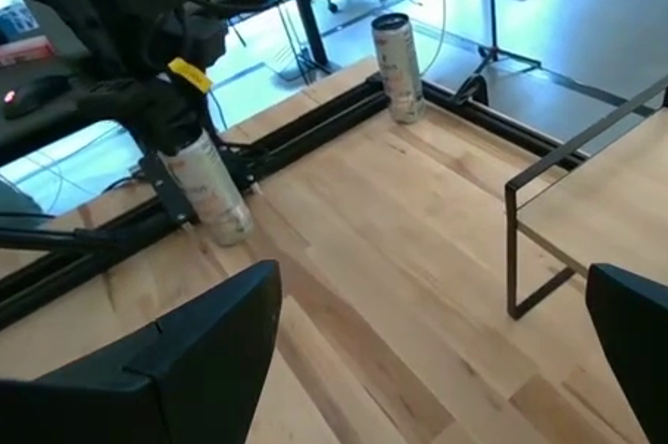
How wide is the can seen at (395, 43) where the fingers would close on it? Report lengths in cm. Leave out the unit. 5.4
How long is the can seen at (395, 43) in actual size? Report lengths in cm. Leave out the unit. 16.4
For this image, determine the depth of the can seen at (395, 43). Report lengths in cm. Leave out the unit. 66.5
